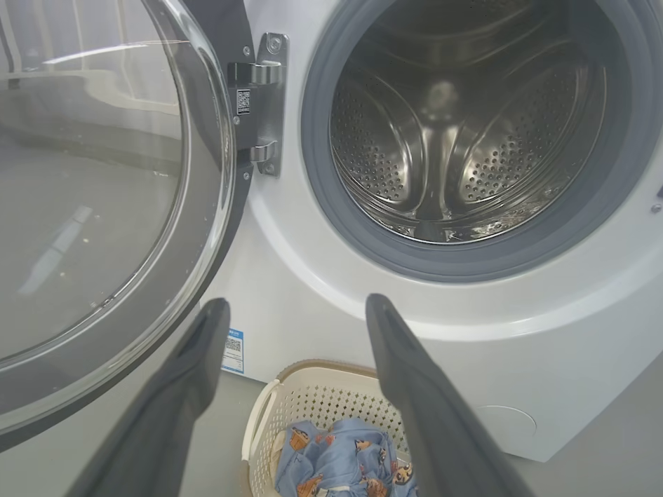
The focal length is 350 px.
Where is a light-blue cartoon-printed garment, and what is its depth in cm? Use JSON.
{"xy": [337, 470], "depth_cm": 40.8}
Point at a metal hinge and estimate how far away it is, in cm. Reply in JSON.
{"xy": [255, 78], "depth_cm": 30.4}
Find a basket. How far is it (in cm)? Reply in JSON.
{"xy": [324, 391], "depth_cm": 49.9}
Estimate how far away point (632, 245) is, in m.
0.329
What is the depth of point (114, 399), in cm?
52.4
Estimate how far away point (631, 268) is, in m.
0.335
